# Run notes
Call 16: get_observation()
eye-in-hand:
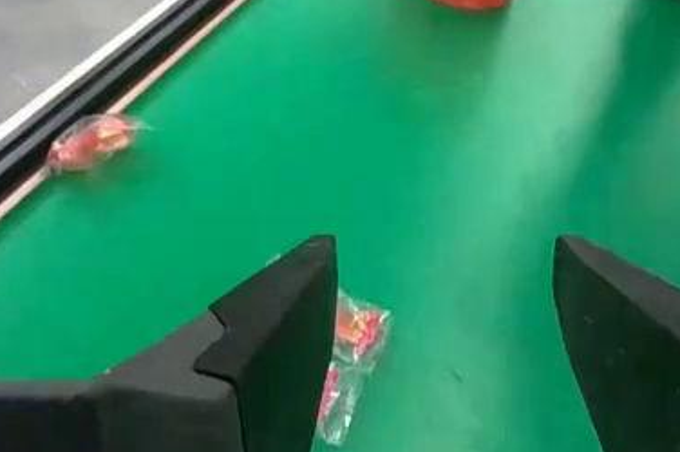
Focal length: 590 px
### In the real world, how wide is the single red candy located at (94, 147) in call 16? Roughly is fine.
Approximately 3 cm.

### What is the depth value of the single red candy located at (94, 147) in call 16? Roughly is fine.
Approximately 36 cm.

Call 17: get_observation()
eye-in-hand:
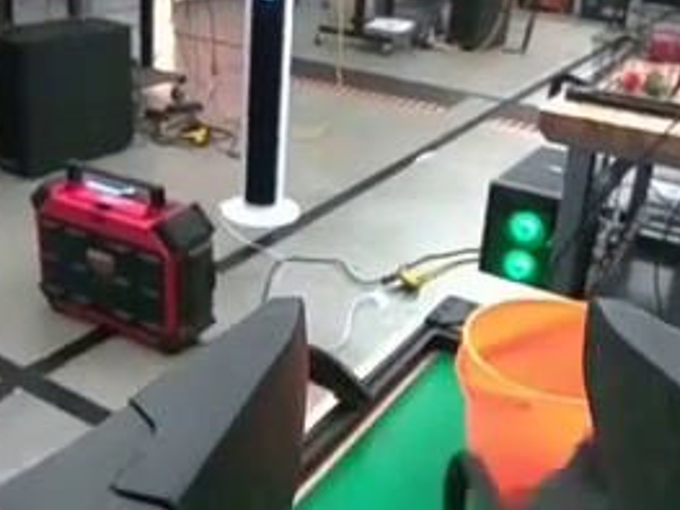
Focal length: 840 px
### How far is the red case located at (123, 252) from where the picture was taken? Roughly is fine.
Approximately 222 cm.

